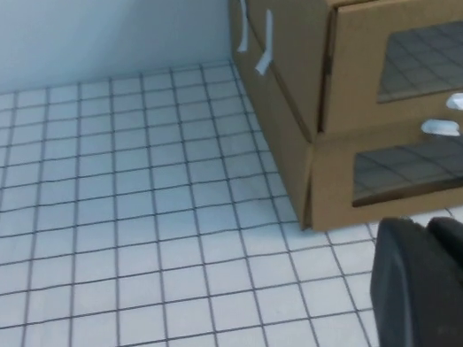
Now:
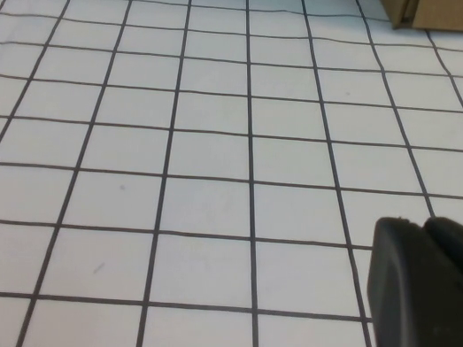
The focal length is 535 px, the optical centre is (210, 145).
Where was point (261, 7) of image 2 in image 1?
[208, 229]
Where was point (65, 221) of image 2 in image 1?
out of view
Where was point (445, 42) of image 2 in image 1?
[338, 237]
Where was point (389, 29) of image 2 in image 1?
[298, 231]
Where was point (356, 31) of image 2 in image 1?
[276, 240]
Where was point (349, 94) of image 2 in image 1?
[278, 311]
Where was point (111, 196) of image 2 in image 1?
out of view
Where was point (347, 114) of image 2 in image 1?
[279, 333]
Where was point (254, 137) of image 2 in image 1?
out of view
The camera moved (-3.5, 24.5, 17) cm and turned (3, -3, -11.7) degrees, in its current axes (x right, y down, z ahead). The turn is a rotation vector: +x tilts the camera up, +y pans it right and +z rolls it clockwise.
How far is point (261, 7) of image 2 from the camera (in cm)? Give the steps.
In image 1: (208, 229)
Lens distortion: small
Corrected for the turn = (208, 229) rotated by (-3, 3, 11.7) degrees = (216, 258)
Parallax in y = 258 - 7 = 251 px
Pixels from centre = 258 - 145 = 113 px
Depth = (focal length * move down - pixels from centre * move ahead) / parallax = (535 * 24.5 - 113 * 17) / 251 = (13107.5 - 1921) / 251 = 11186.5 / 251 = 44.6 cm
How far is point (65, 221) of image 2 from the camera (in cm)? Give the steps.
In image 1: out of view, so can't triangulate
Depth ≈ 26.7 cm
